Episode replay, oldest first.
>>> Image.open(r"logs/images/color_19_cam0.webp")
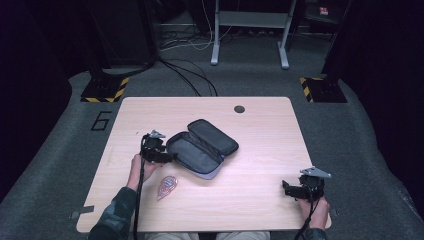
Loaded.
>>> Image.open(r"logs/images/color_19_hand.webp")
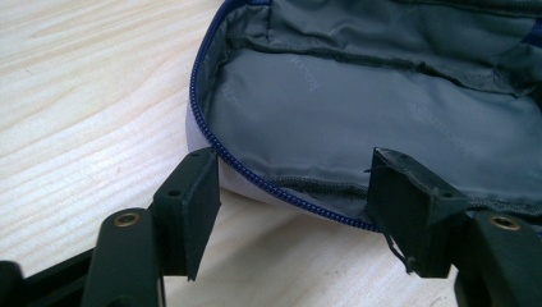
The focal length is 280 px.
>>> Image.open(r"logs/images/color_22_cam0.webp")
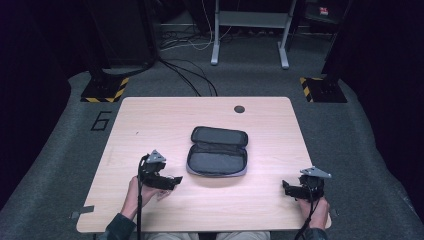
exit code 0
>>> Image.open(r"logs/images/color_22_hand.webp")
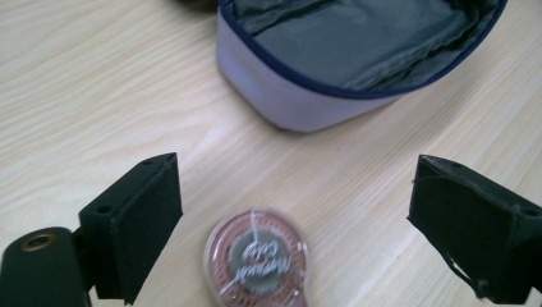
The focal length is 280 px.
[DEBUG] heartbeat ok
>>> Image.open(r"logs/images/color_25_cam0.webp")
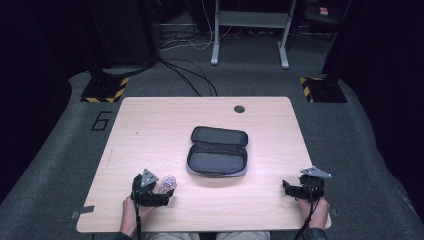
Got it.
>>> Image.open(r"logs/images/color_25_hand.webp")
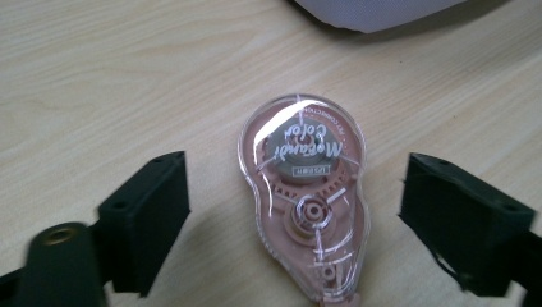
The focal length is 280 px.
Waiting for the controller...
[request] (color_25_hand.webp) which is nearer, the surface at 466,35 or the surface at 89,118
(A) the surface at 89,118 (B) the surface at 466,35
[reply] (A) the surface at 89,118
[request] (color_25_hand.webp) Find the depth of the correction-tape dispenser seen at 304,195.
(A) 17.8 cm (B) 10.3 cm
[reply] (B) 10.3 cm
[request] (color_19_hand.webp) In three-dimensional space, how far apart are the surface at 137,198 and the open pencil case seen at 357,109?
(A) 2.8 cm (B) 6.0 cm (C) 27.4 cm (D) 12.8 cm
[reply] (D) 12.8 cm
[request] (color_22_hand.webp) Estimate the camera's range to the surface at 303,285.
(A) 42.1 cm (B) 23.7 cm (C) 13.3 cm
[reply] (C) 13.3 cm
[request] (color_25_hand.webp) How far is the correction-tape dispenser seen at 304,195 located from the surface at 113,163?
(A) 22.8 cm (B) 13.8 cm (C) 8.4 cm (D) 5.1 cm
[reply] (C) 8.4 cm
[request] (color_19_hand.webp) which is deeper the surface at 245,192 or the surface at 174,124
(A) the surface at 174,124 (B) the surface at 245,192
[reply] (A) the surface at 174,124
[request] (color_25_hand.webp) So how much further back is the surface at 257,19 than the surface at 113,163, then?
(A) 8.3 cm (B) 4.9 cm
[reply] (B) 4.9 cm
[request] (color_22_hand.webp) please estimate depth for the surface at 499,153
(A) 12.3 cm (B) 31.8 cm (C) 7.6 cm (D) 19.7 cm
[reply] (D) 19.7 cm
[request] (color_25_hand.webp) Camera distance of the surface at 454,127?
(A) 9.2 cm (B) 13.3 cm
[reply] (B) 13.3 cm
